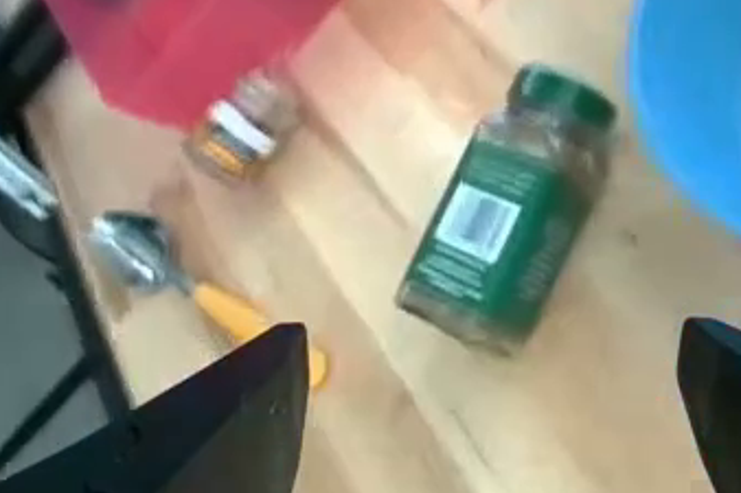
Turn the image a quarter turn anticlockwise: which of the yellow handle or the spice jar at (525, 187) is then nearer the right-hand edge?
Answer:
the yellow handle
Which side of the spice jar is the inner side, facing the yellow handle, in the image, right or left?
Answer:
left
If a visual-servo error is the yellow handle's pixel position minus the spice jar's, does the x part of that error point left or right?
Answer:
left
